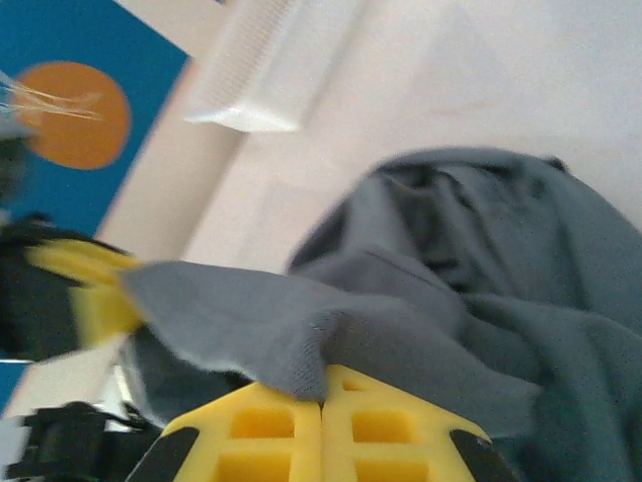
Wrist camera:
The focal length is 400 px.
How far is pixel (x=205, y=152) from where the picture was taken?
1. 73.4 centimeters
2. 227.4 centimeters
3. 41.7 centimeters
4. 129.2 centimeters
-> 1.
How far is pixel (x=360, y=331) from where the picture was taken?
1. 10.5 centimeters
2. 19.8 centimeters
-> 1.
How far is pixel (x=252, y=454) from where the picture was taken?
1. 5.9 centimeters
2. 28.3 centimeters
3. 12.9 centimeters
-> 1.
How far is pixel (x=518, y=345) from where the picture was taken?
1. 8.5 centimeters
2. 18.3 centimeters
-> 2.
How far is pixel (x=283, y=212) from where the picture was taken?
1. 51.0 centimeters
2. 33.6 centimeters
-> 1.
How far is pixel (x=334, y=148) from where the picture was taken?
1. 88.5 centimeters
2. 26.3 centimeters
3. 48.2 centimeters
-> 3.
